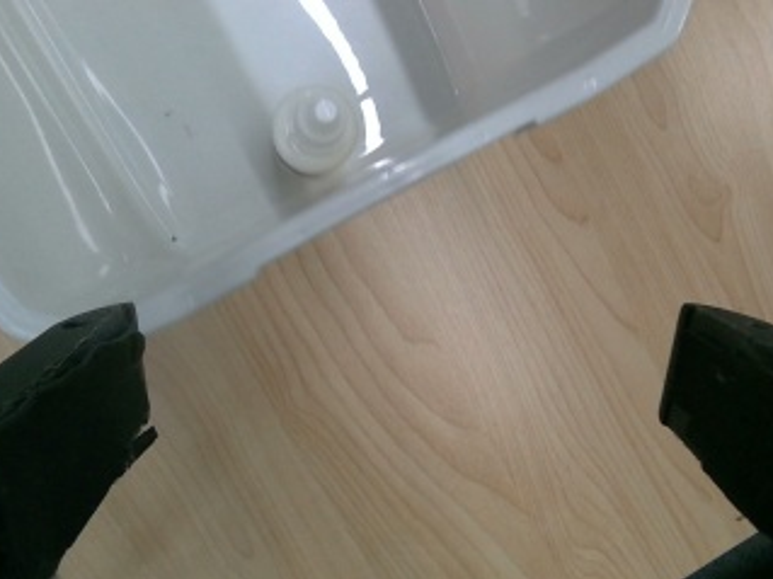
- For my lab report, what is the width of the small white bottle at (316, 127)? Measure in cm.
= 3.7
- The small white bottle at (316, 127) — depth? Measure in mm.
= 231
